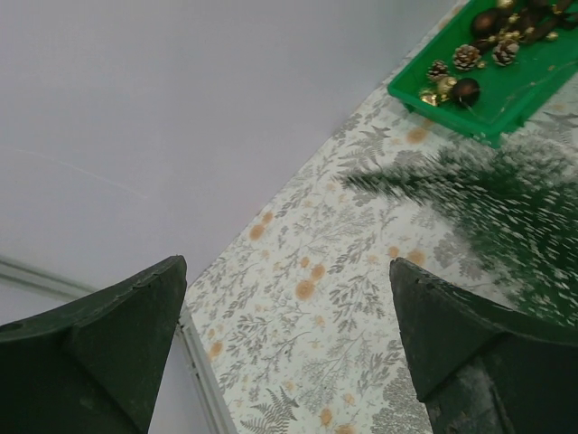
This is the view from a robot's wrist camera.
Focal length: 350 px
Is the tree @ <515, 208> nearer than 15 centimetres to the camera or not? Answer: No
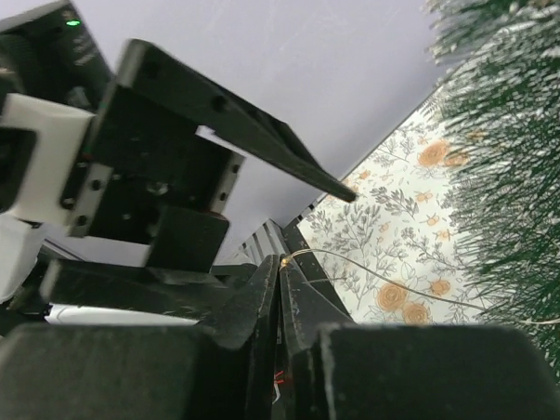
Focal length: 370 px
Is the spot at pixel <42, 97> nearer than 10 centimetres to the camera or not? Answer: No
